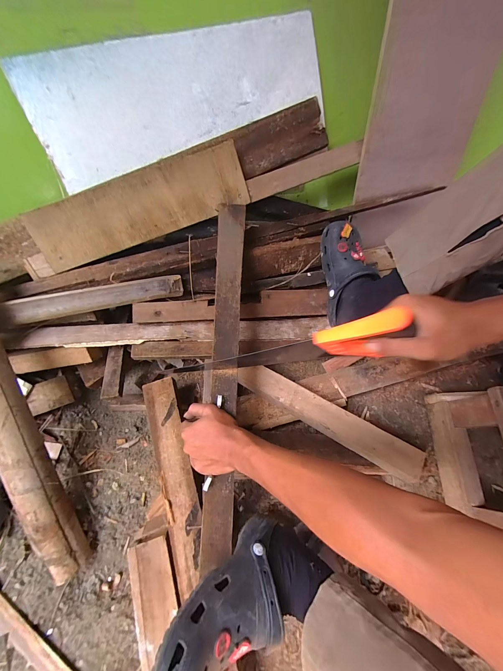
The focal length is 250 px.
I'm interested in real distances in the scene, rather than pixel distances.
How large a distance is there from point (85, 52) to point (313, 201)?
0.556 metres

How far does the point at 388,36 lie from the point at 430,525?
0.798m

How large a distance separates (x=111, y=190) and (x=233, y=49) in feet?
1.249

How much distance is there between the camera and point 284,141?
57.5 centimetres

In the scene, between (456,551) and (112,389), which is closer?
(456,551)

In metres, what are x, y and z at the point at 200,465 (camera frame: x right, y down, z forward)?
(-0.078, 0.199, 0.390)

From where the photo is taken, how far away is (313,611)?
1.010 ft

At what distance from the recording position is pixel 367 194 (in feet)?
2.177

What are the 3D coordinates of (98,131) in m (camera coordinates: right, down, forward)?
(-0.298, -0.398, 0.497)

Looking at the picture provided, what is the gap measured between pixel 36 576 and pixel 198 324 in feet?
1.785

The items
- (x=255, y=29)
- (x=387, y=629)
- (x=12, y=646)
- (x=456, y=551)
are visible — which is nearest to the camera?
(x=456, y=551)

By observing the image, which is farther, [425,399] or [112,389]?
[425,399]

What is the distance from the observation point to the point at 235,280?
492 millimetres

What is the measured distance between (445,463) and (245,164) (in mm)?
764

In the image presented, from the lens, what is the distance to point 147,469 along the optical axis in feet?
1.765

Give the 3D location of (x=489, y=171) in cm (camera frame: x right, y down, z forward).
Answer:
(36.2, -25.0, 38.9)

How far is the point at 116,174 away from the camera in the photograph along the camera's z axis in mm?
532

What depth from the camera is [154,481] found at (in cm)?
52.9

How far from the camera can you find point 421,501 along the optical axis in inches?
8.16

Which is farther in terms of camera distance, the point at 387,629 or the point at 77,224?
the point at 77,224

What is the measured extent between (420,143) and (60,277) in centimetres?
89.2

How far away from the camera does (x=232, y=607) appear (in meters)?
0.303

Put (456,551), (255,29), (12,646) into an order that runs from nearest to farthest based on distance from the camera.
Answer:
(456,551) < (12,646) < (255,29)
